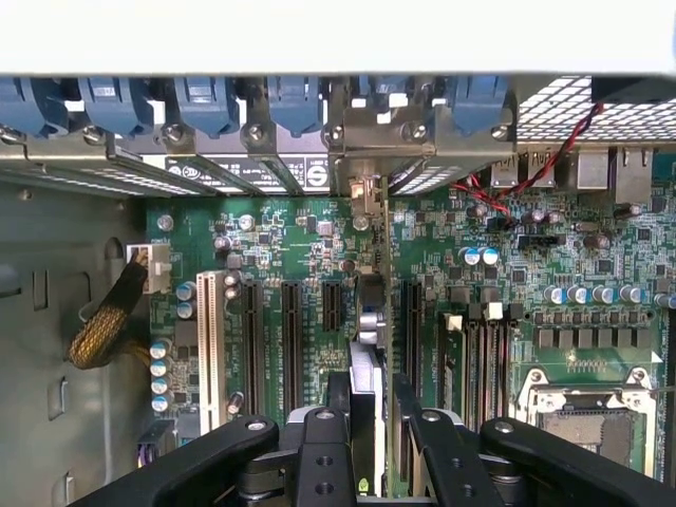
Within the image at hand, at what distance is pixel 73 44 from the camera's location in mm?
60

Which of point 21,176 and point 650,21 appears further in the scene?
point 21,176

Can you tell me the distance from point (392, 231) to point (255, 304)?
0.080 metres

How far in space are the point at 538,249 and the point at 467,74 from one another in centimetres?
17.6

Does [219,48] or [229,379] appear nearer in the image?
[219,48]

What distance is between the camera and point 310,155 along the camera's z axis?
0.365 feet

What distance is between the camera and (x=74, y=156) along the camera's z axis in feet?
0.341

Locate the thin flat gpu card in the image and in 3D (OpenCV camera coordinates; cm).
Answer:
(365,370), at (1.0, 3.7, 13.7)

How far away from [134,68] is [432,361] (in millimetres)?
195

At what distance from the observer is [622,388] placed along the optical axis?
0.217 m

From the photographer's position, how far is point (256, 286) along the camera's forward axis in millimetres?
212

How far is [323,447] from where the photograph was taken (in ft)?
0.296

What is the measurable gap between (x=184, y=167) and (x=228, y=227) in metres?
0.090

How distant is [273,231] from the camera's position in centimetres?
21.5

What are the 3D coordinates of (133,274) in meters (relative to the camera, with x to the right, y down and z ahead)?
(-0.082, 0.006, 0.168)

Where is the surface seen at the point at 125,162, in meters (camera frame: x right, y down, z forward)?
(-0.058, -0.026, 0.113)

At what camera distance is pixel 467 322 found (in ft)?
0.685

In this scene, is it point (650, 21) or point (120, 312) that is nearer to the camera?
point (650, 21)
